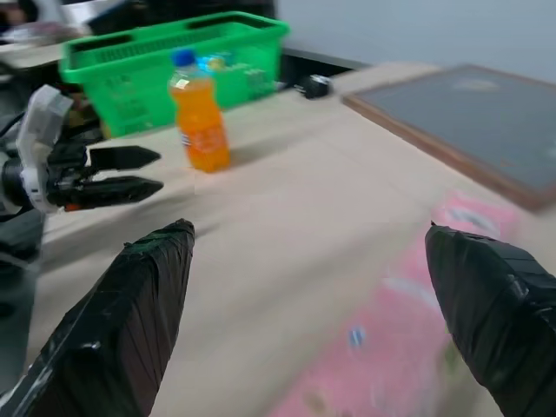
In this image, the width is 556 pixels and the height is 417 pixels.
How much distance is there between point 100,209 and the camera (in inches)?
16.97

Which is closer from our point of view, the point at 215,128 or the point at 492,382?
the point at 492,382

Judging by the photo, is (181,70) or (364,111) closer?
(181,70)

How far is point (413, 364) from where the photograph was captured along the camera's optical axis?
17.1cm

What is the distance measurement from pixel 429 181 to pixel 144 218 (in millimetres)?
331

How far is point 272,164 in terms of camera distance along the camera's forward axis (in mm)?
464

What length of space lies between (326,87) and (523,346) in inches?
24.61

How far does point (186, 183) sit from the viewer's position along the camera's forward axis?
0.45 m

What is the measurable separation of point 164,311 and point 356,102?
0.56 m

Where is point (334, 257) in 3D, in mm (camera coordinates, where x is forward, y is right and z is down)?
(310, 54, 43)

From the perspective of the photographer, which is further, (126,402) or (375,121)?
(375,121)

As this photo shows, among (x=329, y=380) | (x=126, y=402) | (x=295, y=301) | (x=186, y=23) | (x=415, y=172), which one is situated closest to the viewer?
(x=126, y=402)

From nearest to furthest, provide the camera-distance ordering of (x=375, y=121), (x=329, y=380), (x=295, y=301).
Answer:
(x=329, y=380)
(x=295, y=301)
(x=375, y=121)

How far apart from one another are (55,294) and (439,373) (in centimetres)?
32.9

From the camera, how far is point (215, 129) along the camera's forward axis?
445 mm

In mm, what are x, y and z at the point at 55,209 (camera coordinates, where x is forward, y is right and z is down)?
(342, -222, 0)

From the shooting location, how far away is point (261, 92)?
69.0cm

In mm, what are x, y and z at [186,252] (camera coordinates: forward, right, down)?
(96, -25, 12)

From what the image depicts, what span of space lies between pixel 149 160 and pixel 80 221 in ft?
0.38

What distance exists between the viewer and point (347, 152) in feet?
1.53

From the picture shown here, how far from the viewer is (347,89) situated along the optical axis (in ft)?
2.16

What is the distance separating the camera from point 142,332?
2.57 inches
